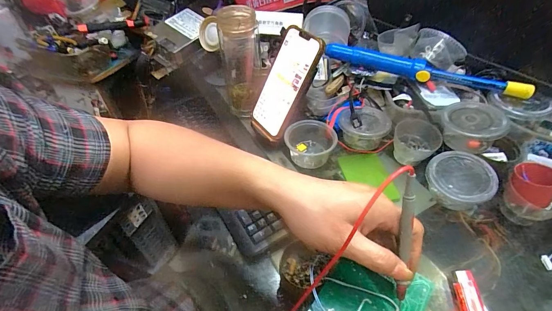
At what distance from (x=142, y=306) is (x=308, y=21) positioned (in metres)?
0.52

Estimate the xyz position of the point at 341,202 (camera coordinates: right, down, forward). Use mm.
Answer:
(58, 42, 262)

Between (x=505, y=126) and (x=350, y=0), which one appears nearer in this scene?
(x=505, y=126)

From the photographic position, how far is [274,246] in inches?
19.08

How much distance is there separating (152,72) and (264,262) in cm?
49.5

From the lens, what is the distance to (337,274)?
319 millimetres

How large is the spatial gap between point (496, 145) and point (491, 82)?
0.10 m

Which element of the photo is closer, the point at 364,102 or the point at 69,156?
the point at 69,156

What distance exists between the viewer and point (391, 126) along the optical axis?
457 millimetres

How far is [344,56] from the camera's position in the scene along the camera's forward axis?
0.50m

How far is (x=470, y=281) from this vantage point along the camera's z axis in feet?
1.06

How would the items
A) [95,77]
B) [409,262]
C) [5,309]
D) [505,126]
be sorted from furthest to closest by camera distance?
[95,77]
[505,126]
[409,262]
[5,309]

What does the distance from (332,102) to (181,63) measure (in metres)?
0.37

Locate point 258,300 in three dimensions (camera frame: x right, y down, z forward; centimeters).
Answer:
(-2.7, 21.8, 44.2)

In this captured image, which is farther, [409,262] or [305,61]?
[305,61]

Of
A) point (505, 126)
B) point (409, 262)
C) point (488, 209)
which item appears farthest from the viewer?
point (488, 209)

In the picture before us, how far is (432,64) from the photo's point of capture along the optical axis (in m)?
0.45

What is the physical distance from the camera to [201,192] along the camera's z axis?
13.39 inches

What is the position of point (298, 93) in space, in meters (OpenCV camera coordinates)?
(0.034, -0.092, 0.437)

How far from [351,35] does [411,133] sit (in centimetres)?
23.7

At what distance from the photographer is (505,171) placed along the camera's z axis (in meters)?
0.39

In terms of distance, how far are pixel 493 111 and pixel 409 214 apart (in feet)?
0.86

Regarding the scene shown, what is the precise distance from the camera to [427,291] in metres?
0.31
